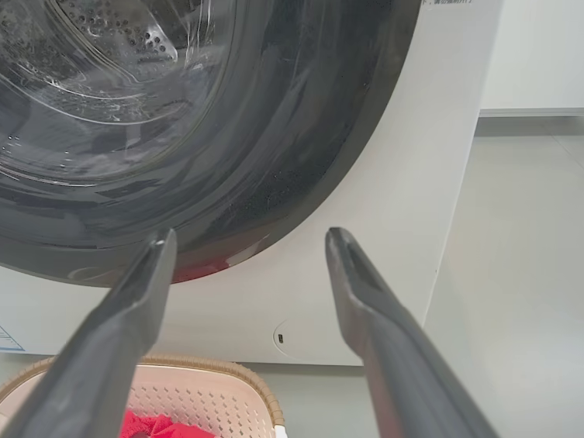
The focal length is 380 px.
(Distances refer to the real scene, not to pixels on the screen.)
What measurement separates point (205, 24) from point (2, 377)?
598 millimetres

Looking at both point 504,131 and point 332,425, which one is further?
point 504,131

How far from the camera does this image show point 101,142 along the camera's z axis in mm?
317

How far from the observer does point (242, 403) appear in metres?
0.379

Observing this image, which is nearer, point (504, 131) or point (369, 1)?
point (369, 1)

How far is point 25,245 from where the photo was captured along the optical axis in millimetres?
330

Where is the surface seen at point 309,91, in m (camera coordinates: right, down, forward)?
(0.011, -0.081, 0.248)

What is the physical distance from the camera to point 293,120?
0.854 ft

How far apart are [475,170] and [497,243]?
0.251m

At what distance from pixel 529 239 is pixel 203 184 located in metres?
0.651

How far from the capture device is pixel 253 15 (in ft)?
0.788

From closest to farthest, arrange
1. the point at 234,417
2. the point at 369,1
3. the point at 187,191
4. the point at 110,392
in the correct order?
1. the point at 110,392
2. the point at 369,1
3. the point at 187,191
4. the point at 234,417

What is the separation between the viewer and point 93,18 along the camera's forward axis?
0.289m

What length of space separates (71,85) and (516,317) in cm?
63.7

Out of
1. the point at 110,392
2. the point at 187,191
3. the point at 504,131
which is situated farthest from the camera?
the point at 504,131

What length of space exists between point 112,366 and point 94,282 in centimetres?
31.8

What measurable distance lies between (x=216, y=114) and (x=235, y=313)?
0.756ft

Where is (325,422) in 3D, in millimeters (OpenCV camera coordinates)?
(41, 253, 470)

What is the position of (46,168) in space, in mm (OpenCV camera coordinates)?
(-214, -44, 320)

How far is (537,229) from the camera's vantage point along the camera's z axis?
733mm

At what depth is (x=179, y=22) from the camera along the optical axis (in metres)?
0.277

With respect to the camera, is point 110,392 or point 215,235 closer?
point 110,392

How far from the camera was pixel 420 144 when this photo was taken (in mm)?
294
